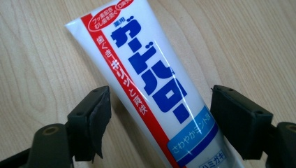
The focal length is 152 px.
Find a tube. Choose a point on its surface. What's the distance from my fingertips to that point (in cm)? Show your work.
Where the fingertips would meet: pixel (159, 92), depth ≈ 11.2 cm
Tube: pixel (154, 80), depth ≈ 8.6 cm
Ahead = object depth − fingertip depth = 8.6 − 11.2 = -2.6 cm
Right of the fingertips ≈ -0.5 cm
Down from the fingertips ≈ -0.9 cm
Distance = √(ahead² + right² + down²) = √((-2.6)² + (-0.5)² + (-0.9)²) = 2.8 cm
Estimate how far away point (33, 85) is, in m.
0.103
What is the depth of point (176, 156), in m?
0.081
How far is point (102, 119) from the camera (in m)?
0.078
